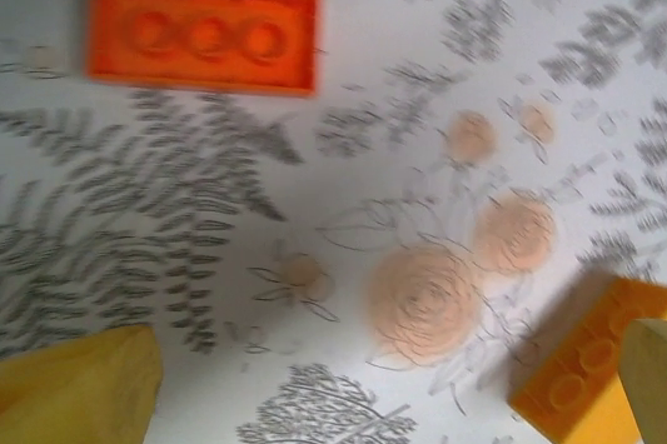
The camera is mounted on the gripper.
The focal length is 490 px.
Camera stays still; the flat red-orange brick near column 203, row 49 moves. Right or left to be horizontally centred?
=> Right
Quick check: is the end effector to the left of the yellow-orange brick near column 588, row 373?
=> Yes
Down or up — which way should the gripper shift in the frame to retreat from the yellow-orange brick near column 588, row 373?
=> Up
